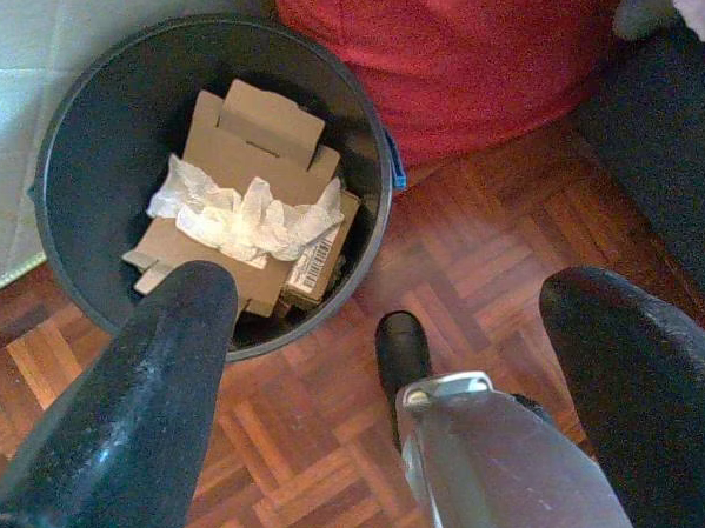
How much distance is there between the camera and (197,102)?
19.05 inches

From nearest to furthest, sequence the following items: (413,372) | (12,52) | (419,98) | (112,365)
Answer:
(112,365)
(12,52)
(419,98)
(413,372)

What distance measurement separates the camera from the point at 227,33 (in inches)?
16.81

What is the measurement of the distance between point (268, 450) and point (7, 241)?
41.4 centimetres

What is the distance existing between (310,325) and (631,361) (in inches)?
13.46

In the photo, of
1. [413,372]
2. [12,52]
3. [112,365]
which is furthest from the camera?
[413,372]

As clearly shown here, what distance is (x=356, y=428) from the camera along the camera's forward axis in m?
0.646

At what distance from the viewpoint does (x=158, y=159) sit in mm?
505

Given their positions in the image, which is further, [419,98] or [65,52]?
[419,98]

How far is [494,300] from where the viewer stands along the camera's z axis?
658 mm

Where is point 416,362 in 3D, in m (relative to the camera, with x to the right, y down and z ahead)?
(0.079, 0.125, 0.603)

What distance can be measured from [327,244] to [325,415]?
265 mm

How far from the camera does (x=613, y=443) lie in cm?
7.9

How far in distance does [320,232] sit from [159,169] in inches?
7.41

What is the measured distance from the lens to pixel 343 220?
1.673 ft

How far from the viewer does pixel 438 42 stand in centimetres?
39.7

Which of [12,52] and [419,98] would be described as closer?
[12,52]

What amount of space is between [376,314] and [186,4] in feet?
1.394

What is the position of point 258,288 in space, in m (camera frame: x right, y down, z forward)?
(-0.101, 0.027, 0.507)

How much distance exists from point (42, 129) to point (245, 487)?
0.490 metres

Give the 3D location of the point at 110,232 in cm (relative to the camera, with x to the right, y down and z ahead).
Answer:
(-23.6, -3.1, 46.2)

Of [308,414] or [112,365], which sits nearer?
[112,365]

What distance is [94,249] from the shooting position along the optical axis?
434mm
